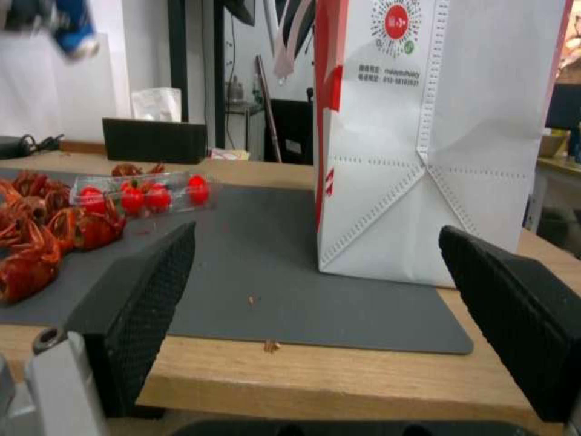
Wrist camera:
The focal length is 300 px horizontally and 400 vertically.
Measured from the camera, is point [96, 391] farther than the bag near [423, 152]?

nope

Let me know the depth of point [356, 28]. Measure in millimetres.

258 millimetres

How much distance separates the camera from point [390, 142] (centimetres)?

27.9 centimetres

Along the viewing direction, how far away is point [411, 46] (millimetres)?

259 millimetres

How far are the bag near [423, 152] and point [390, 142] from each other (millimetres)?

34 millimetres

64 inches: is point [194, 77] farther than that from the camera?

nope

